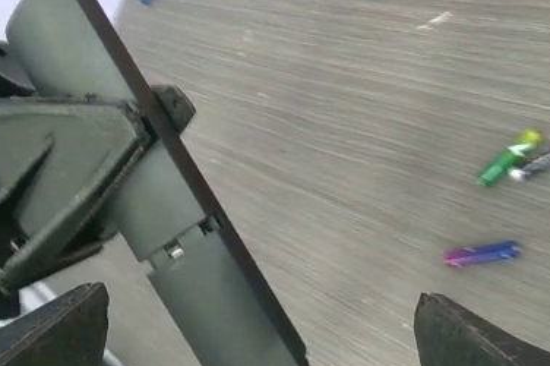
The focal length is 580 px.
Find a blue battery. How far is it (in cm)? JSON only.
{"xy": [499, 251], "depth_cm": 33.4}
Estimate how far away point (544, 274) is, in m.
0.325
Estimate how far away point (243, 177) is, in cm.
49.1
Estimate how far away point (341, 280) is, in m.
0.410
